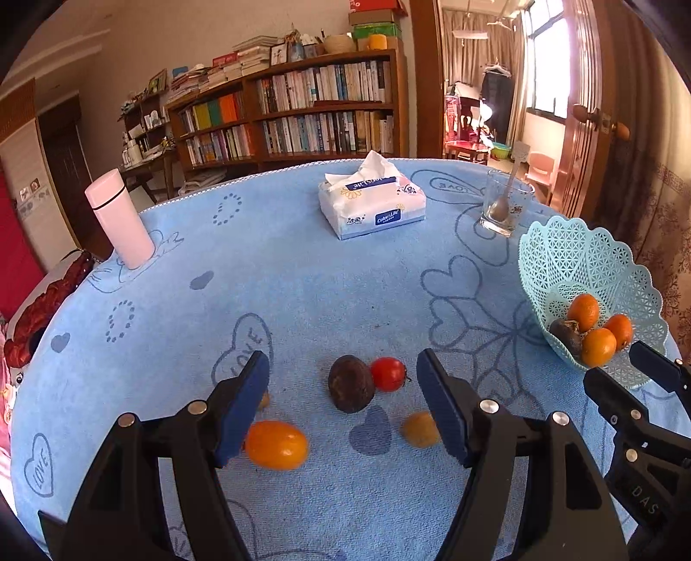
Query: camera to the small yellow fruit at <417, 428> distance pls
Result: about 14.7cm
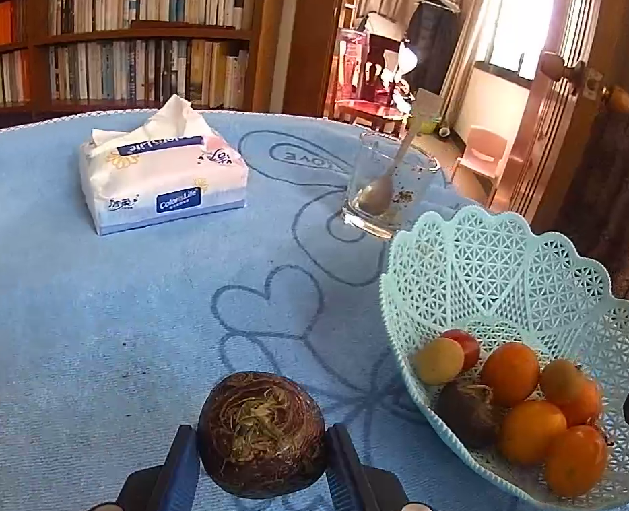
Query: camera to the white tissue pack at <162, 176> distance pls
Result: about 29.2cm
